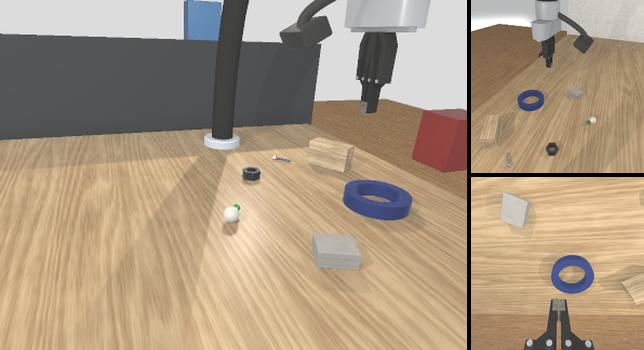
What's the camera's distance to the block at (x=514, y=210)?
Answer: 22.3 centimetres.
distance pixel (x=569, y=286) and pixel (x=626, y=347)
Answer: 251.0 centimetres.
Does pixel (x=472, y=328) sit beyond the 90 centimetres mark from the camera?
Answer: Yes.
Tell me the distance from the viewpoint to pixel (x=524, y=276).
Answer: 33.4 centimetres.
